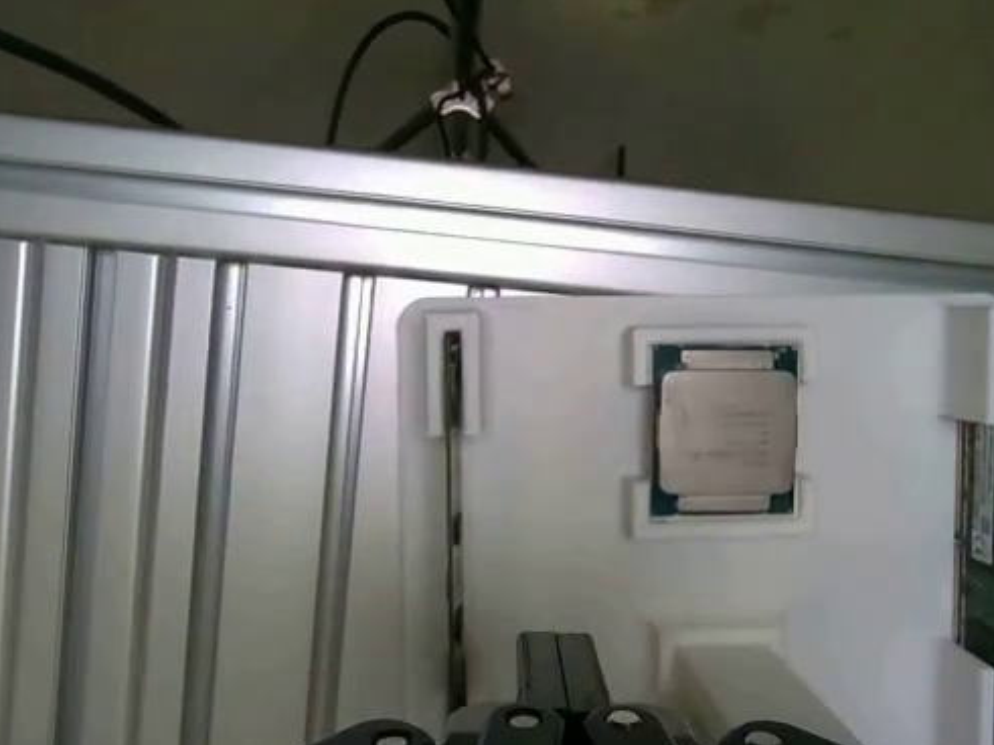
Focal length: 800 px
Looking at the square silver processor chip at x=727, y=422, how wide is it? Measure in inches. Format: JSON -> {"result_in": 1.6}
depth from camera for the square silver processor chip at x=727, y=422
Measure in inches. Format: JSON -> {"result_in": 9.4}
